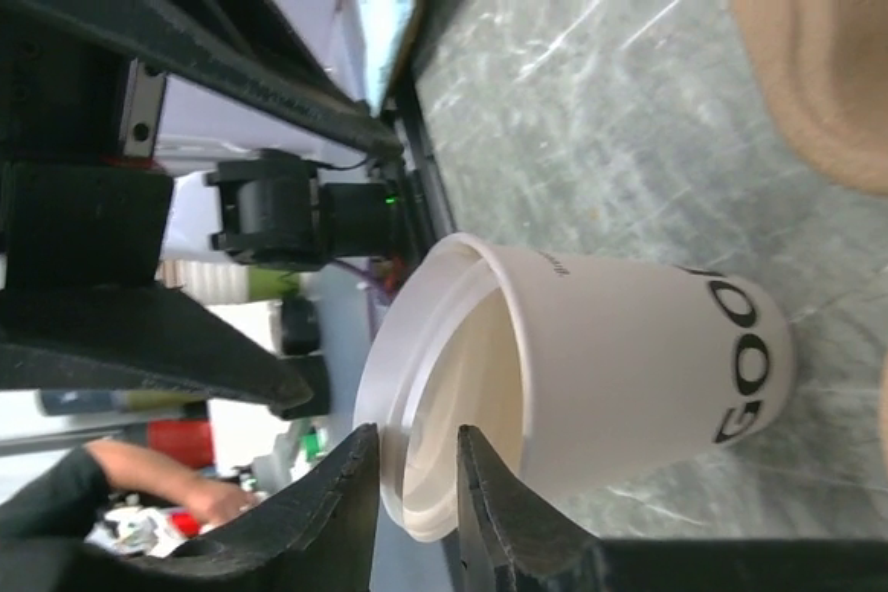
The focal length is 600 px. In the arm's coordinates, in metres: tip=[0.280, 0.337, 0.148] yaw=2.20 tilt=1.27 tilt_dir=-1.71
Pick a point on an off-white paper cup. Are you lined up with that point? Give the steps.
Off-white paper cup: at (643, 383)
Where the gripper would land if lowered vertically: (760, 399)
Error right in the picture ~ 0.015 m (as if seen from straight overhead; perspective puts the point's pixel left of the landing spot)
Error up in the picture ~ 0.012 m
Picture right, in the arm's axes = (cos(yaw), sin(yaw)) = (cos(2.20), sin(2.20)) = (-0.589, 0.808)
Picture up, in the arm's axes = (-sin(yaw), cos(yaw)) = (-0.808, -0.589)
Move = error right * picture right + error up * picture up = 0.015 * (-0.589, 0.808) + 0.012 * (-0.808, -0.589) = (-0.019, 0.005) m
Goal = tip + move = (0.280, 0.337) + (-0.019, 0.005) = (0.261, 0.342) m
Length of the move = sqrt((-0.019)**2 + 0.005**2) = 0.01965 m
Lined up (within 0.02 m)? 0.01965 < 0.02, so yes
